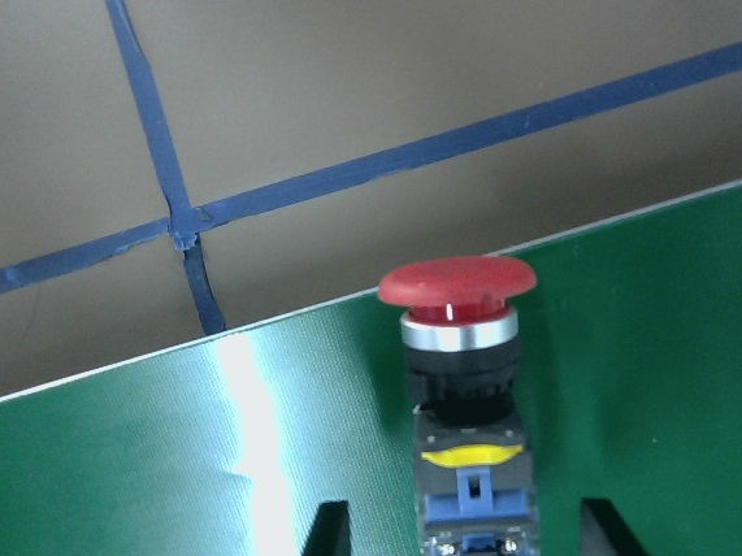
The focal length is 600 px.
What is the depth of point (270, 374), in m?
0.178
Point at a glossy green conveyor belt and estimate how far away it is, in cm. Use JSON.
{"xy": [169, 474], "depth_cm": 18.4}
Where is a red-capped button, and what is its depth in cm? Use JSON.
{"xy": [465, 289], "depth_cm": 14.8}
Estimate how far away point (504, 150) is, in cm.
23.4
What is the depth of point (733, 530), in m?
0.174
